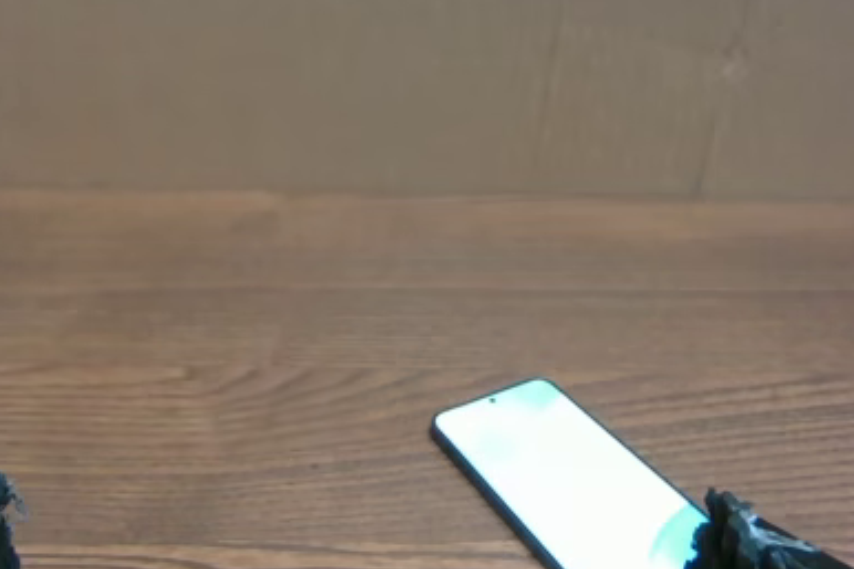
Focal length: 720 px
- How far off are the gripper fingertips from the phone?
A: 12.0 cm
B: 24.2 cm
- B
